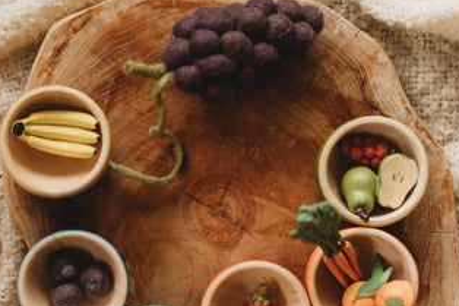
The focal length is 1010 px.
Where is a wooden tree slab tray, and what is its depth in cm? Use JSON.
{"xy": [227, 188], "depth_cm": 66.4}
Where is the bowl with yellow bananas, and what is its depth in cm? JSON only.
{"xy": [54, 142], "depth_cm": 64.3}
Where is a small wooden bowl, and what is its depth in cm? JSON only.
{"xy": [335, 290], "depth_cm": 66.1}
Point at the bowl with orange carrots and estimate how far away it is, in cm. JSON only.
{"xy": [355, 275], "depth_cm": 64.5}
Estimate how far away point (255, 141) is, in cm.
66.5
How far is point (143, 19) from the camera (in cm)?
66.2
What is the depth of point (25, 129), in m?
0.640
